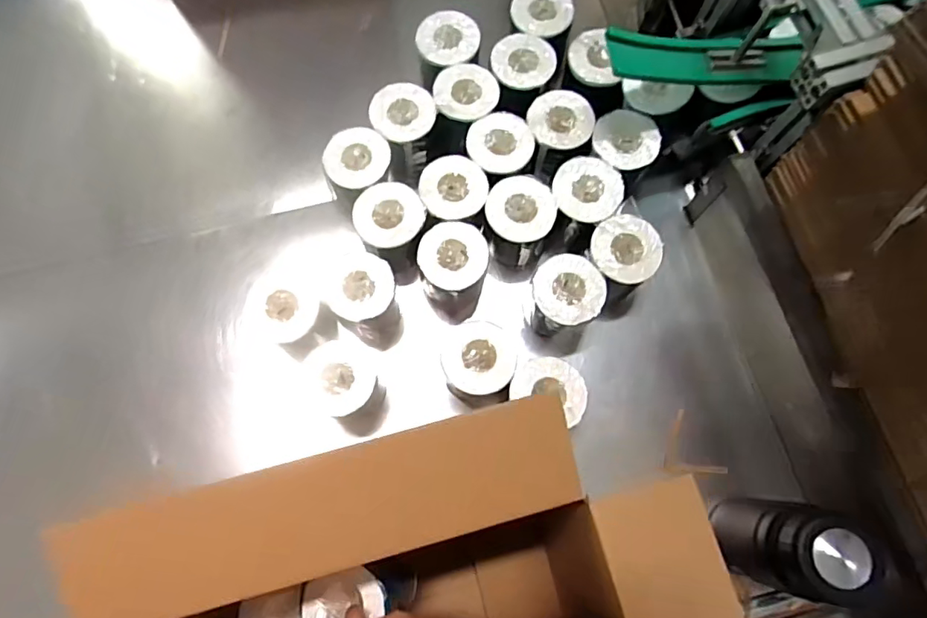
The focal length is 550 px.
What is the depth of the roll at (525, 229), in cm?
79.3
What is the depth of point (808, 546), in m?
0.576
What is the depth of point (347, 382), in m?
0.703
